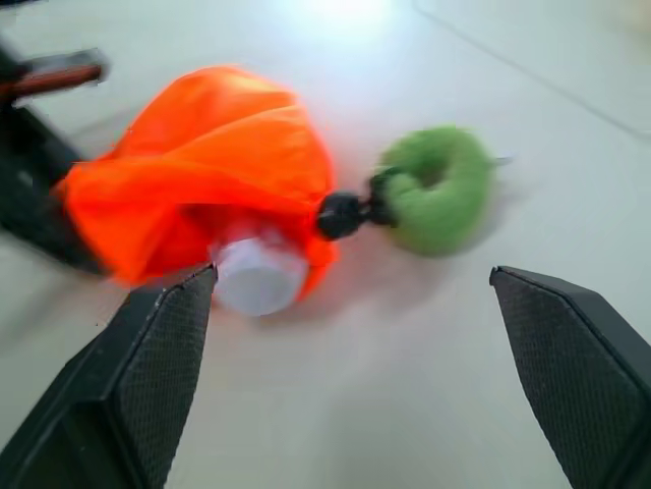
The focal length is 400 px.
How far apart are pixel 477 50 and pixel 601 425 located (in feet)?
0.982

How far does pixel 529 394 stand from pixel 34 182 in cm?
17.1

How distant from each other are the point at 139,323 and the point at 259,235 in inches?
3.45

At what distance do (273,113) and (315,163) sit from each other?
0.086ft

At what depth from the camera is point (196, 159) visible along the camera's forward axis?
141 mm

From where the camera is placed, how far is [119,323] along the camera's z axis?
67 mm

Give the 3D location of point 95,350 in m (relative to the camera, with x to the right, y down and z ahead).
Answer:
(-0.035, 0.017, 0.062)

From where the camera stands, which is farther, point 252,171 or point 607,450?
point 252,171

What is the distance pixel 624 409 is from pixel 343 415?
0.283 ft

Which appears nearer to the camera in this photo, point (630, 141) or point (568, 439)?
point (568, 439)

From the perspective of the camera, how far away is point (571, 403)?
7.0 centimetres

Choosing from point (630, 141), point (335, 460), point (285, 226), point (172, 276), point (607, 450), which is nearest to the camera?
point (607, 450)

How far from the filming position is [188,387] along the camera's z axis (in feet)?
0.263

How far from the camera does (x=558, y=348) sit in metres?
0.073

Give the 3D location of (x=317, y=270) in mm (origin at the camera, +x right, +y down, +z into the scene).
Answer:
(-1, 11, 173)

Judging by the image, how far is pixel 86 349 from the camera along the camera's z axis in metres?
0.063

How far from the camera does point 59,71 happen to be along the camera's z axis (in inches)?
6.43

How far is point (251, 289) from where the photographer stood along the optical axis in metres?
0.154

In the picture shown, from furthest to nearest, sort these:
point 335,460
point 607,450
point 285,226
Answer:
point 285,226, point 335,460, point 607,450

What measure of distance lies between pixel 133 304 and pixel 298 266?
87 mm

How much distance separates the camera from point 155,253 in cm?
15.5

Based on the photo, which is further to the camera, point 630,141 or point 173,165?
point 630,141

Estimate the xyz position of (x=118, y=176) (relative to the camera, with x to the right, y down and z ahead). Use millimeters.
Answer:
(-68, -23, 135)
